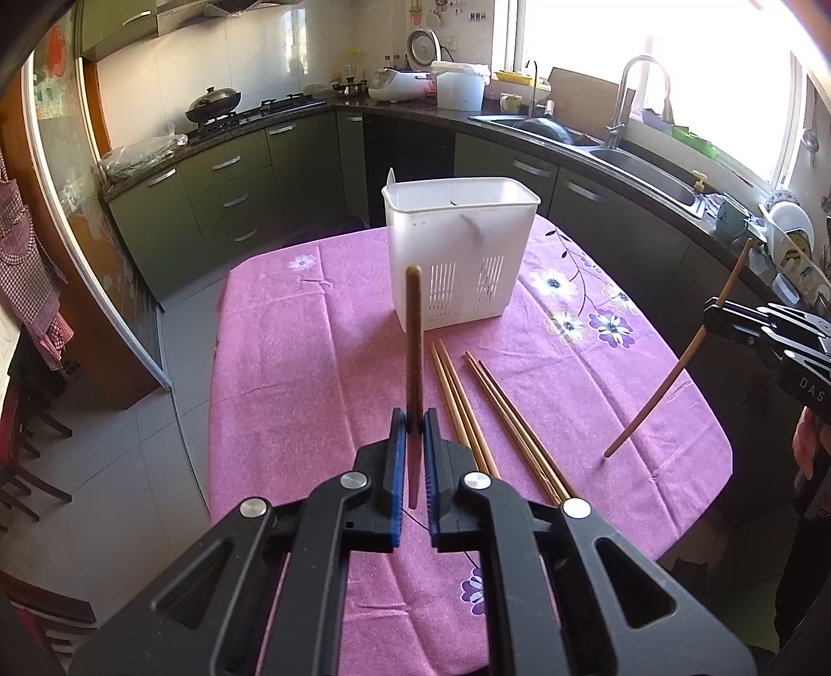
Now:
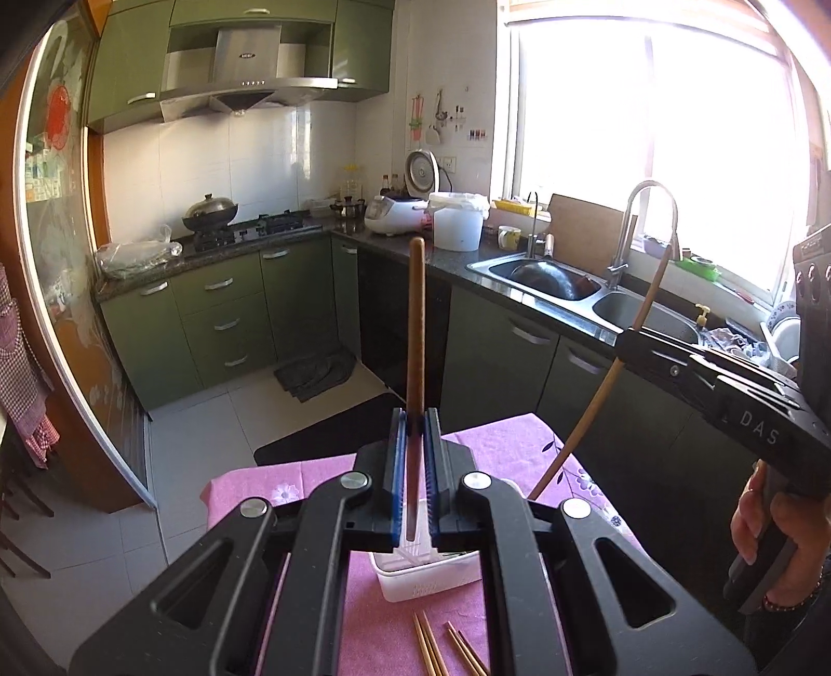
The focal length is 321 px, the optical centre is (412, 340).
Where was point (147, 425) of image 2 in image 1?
[160, 316]
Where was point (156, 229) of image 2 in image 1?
[159, 128]
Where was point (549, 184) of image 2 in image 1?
[549, 57]
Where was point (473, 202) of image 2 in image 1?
[475, 67]
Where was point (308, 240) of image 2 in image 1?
[312, 114]
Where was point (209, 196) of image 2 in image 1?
[211, 89]
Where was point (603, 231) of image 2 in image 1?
[601, 100]
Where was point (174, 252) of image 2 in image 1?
[180, 143]
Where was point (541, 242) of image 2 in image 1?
[542, 106]
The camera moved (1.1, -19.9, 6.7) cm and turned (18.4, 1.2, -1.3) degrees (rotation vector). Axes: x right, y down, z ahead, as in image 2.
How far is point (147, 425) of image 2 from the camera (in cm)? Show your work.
Same point in image 1: (160, 316)
Lens distortion: too large to triangulate
Depth by eye ≈ 124.2 cm
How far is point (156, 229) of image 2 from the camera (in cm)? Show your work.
Same point in image 1: (159, 128)
Lens distortion: too large to triangulate
Depth by eye ≈ 133.0 cm
